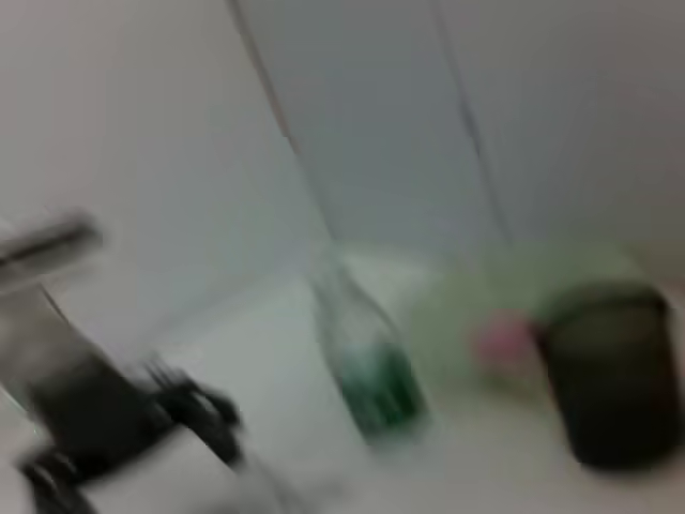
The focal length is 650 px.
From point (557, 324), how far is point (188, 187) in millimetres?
623

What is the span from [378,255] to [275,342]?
0.685ft

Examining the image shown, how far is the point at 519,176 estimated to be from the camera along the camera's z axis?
25.40 inches

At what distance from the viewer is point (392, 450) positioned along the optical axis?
51.0 cm

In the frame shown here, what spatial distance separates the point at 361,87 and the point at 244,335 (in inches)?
13.16

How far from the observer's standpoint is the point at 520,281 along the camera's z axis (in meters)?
0.650

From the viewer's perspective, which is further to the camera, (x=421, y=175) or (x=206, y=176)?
(x=206, y=176)

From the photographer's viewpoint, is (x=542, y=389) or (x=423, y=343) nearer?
(x=542, y=389)

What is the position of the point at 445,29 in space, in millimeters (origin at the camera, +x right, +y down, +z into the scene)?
(91, -217, 619)

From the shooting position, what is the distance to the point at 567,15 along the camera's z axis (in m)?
0.512

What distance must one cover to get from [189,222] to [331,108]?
26.6cm

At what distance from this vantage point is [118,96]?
2.801ft

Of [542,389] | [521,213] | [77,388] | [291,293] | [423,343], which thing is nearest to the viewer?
[77,388]

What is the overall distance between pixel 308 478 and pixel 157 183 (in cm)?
52.9

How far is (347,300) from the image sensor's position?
0.465m

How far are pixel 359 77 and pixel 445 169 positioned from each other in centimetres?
15.3

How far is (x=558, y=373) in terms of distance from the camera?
0.400 m

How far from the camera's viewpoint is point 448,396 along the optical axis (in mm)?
548

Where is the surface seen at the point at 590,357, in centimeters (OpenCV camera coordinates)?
(14.0, 5.8, 38.0)

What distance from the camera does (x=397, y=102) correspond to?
73.1 centimetres

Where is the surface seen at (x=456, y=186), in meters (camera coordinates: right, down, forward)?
(0.121, -0.081, 0.731)

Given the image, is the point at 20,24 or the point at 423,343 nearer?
the point at 423,343

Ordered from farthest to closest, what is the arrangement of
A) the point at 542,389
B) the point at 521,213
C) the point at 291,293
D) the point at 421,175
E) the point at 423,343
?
the point at 291,293 > the point at 421,175 > the point at 521,213 > the point at 423,343 > the point at 542,389
